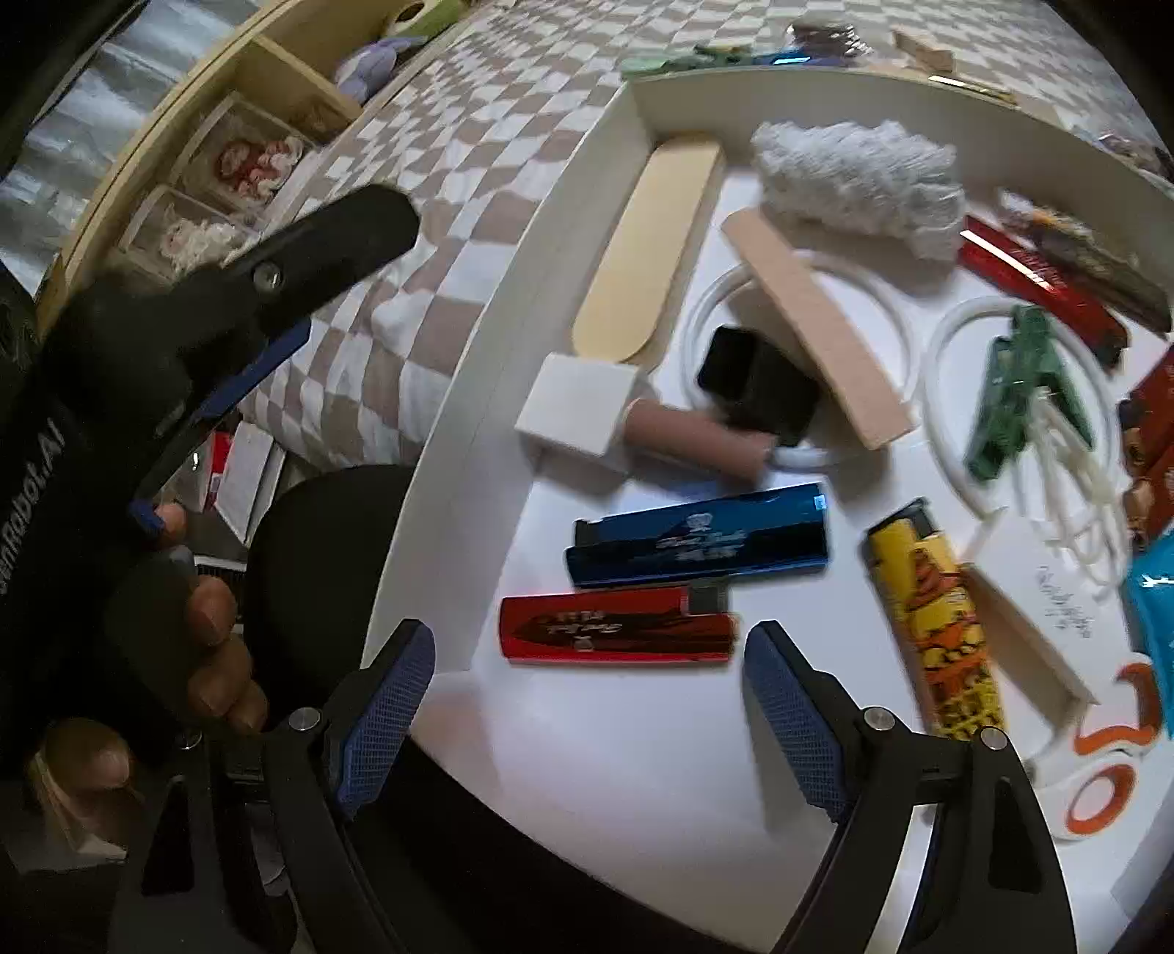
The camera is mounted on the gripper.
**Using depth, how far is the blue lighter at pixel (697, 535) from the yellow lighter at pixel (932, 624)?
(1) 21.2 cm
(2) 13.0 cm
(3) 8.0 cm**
3

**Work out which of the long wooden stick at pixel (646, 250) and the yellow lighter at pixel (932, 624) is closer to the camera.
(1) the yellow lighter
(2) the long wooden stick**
1

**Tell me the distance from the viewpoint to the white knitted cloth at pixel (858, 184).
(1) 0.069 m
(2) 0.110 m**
2

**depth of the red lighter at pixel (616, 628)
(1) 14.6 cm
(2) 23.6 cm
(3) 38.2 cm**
1

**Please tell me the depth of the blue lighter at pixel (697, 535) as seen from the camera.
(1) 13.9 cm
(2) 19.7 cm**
1

